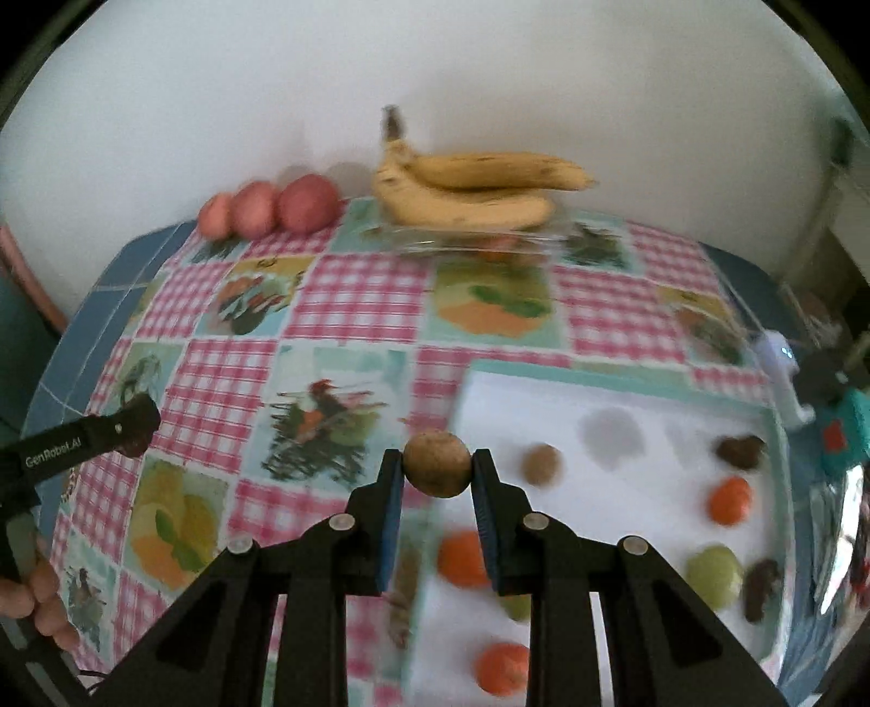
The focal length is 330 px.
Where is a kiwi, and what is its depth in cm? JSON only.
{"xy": [436, 464], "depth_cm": 11.0}
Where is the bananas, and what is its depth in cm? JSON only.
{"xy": [472, 191], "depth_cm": 28.7}
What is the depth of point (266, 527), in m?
0.19
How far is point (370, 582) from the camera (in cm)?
6.4
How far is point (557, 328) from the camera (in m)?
0.26
